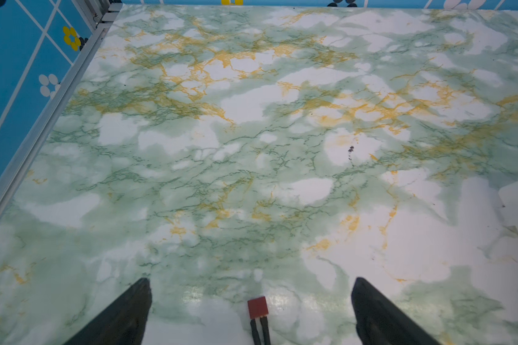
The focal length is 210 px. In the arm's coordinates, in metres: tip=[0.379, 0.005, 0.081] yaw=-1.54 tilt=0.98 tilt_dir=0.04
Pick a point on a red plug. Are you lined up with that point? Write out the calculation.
Red plug: at (258, 307)
Spot straight below the gripper: (247, 292)
Error right in the picture ≈ 0.008 m
Error up in the picture ≈ -0.009 m
Picture right, in the arm's axes = (cos(yaw), sin(yaw)) = (cos(-1.54), sin(-1.54)) = (0.031, -1.000)
Picture up, in the arm's axes = (-sin(yaw), cos(yaw)) = (1.000, 0.031)
Move = error right × picture right + error up × picture up = 0.008 × (0.031, -1.000) + (-0.009) × (1.000, 0.031) = (-0.009, -0.008) m
Goal = tip + move = (0.379, 0.005) + (-0.009, -0.008) = (0.370, -0.003) m
Length of the move = √((-0.009)² + (-0.008)²) = 0.012 m
Lined up (within 0.02 m)? 0.012 < 0.02, so yes
